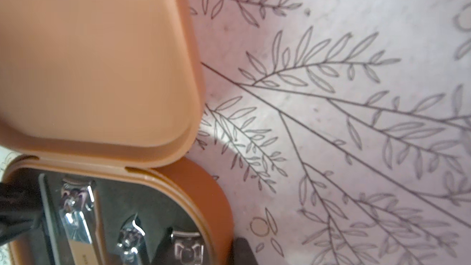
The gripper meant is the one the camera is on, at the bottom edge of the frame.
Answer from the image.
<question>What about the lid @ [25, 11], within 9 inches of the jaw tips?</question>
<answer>yes</answer>
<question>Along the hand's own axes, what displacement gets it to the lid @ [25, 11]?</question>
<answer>left 2.1 inches, then up 3.3 inches, then forward 0.5 inches</answer>
